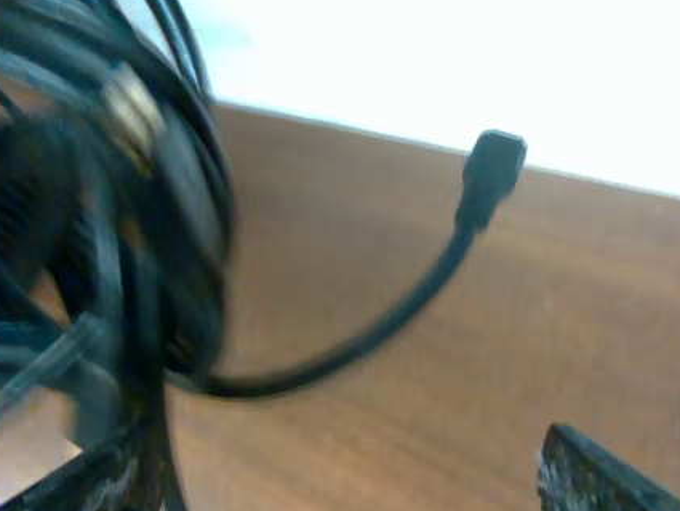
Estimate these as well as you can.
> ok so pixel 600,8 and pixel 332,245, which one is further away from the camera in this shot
Pixel 332,245.
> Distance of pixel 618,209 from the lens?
About 59 cm.
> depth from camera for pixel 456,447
About 46 cm.
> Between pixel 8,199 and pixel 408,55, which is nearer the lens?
Pixel 8,199.
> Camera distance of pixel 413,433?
About 48 cm.
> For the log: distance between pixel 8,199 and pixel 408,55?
About 57 cm.
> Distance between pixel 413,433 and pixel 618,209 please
About 35 cm.
